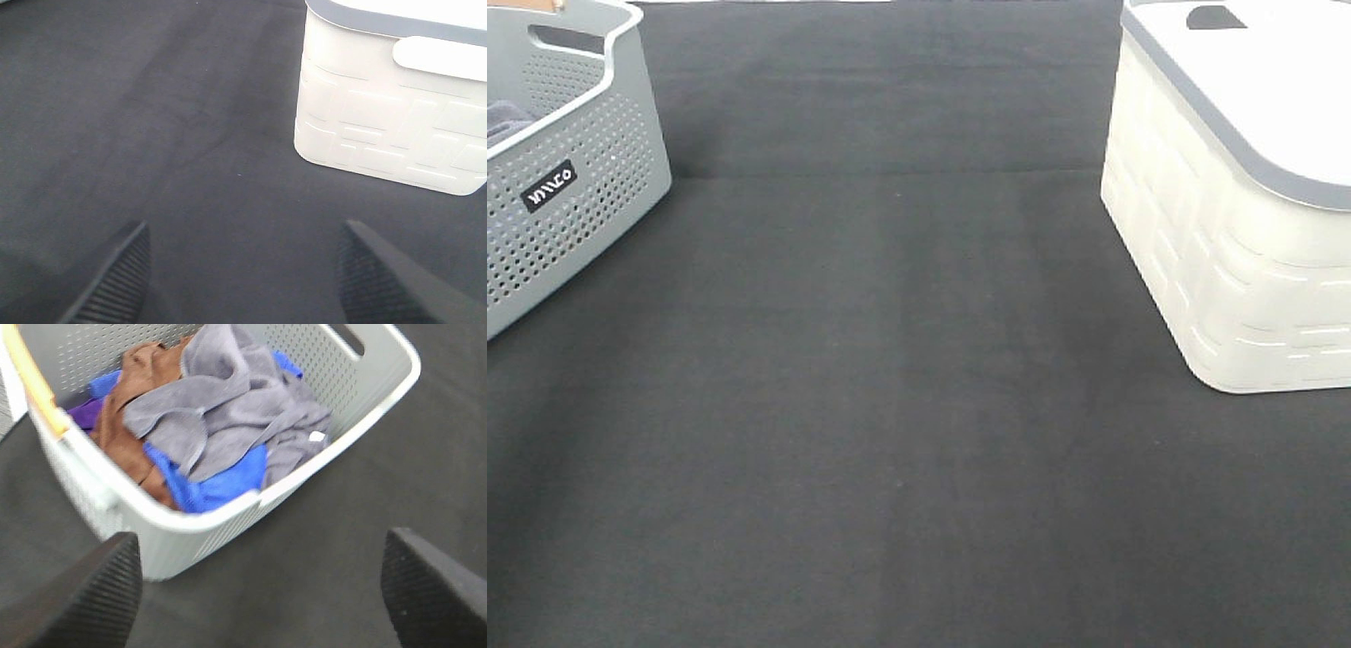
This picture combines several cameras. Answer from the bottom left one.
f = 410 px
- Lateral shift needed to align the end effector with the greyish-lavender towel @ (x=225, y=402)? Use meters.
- Estimate: 0.035 m to the left.
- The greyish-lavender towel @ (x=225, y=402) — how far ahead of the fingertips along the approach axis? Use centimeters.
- Roughly 35.8 cm.
